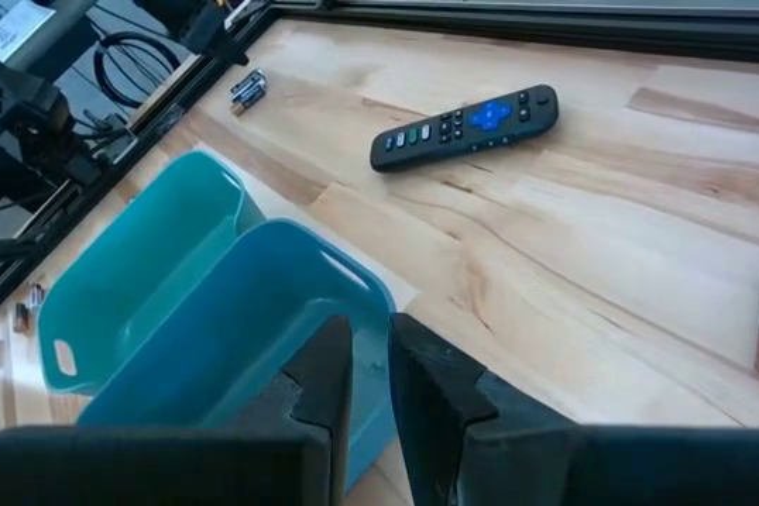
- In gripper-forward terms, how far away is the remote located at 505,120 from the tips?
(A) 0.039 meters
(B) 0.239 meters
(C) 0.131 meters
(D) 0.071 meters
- B
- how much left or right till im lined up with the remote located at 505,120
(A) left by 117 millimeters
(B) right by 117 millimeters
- B
